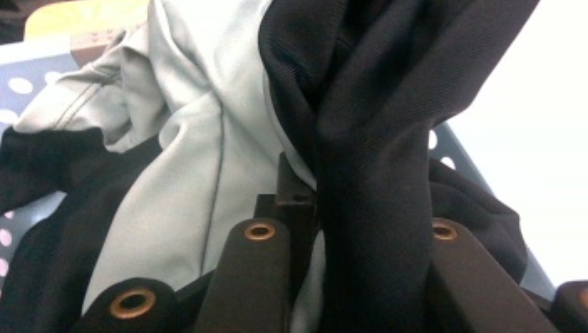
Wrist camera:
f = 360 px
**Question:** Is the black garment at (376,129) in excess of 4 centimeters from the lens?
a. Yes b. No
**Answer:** a

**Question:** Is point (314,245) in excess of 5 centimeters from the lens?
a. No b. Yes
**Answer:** b

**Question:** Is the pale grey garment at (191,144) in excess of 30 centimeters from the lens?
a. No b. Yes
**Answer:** a

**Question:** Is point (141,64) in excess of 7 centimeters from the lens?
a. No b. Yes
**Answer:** b

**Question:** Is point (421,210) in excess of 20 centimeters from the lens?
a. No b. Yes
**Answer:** a

